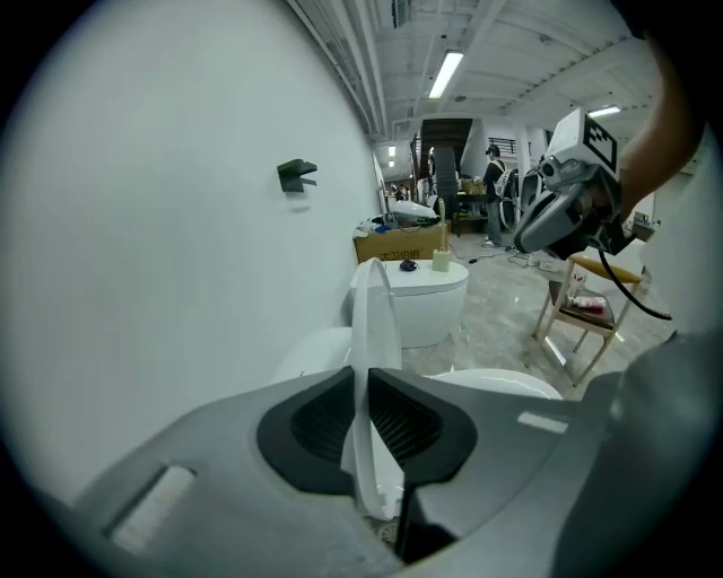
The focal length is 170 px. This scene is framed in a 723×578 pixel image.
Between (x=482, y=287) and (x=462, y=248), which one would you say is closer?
(x=482, y=287)

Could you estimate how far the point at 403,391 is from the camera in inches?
3.02

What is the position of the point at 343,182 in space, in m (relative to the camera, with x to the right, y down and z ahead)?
(-0.144, -0.920, 1.376)

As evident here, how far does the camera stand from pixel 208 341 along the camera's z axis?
0.944ft

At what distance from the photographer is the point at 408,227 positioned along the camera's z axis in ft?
4.742

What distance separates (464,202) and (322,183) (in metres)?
3.882

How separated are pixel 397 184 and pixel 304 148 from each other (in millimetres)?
4816

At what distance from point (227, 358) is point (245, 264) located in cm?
24.7

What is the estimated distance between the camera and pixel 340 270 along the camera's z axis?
3.749 ft

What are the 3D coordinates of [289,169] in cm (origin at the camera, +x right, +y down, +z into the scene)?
(-27.1, -44.8, 55.6)

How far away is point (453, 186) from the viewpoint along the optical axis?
342.5 centimetres

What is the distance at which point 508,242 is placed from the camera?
104.72 inches

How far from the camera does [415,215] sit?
1.481 m

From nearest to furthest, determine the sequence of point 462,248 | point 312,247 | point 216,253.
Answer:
1. point 216,253
2. point 312,247
3. point 462,248

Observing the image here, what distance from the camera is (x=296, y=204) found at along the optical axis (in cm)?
67.0

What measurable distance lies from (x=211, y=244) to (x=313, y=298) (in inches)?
19.49

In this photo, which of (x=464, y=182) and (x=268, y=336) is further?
(x=464, y=182)

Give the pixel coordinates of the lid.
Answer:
[372,311]
